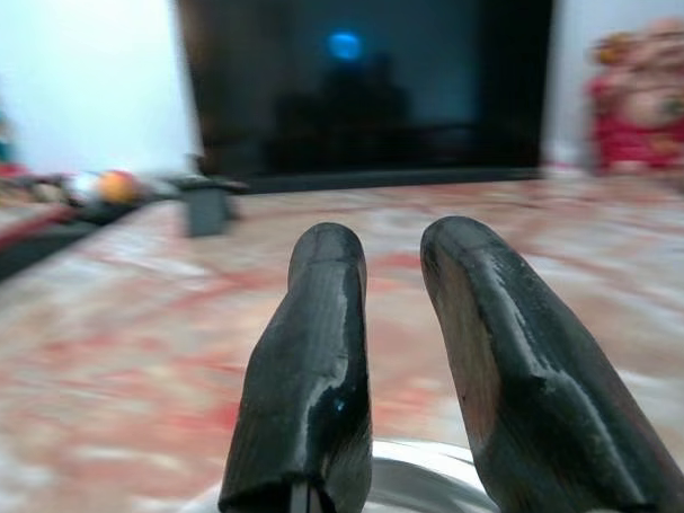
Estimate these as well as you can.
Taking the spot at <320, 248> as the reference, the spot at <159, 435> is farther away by 20.6 centimeters.
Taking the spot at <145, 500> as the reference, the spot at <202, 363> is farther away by 12.3 centimeters.
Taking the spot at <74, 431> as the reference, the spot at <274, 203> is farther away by 60.1 centimeters.
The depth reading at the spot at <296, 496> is 6.7 centimeters.
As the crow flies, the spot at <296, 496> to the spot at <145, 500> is 23.0 centimeters.
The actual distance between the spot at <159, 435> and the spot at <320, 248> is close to 26.3 centimeters.
